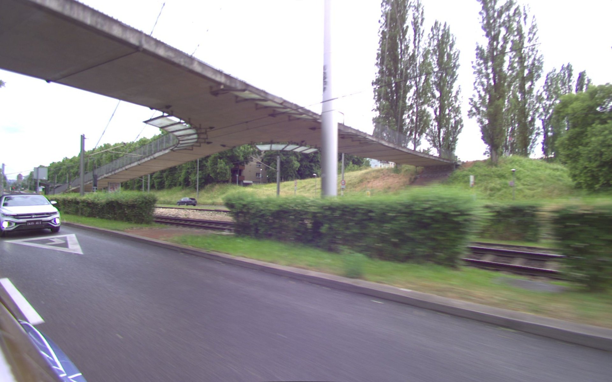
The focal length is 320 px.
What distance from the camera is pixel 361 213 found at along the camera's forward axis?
7040mm

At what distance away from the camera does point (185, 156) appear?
1060 inches

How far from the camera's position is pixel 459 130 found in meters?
56.9

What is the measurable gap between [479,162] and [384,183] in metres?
11.8

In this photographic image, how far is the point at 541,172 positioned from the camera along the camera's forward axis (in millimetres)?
35352

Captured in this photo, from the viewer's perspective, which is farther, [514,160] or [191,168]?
[191,168]

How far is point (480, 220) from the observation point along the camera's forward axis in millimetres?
5597

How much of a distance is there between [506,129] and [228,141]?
3321cm

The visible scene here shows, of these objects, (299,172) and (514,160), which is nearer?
(514,160)

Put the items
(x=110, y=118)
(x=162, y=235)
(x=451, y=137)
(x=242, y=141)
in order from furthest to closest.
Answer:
(x=451, y=137), (x=110, y=118), (x=242, y=141), (x=162, y=235)

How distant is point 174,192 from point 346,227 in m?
73.4

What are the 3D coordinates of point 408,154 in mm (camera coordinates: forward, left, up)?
(31327, -10599, 3364)

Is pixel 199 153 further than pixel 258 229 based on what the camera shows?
Yes

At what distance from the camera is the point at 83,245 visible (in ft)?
29.3

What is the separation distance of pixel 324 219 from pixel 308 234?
88cm

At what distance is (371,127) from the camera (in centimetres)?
2334

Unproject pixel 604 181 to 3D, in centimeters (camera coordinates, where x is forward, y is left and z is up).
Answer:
(2629, -2510, 64)

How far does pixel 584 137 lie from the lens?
93.6 feet

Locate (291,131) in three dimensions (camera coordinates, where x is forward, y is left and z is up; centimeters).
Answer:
(1959, 58, 352)

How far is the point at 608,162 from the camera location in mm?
24930

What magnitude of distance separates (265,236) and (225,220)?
10.1 metres

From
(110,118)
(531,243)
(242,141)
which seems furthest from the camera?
(110,118)

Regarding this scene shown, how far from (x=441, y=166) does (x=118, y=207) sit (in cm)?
3855
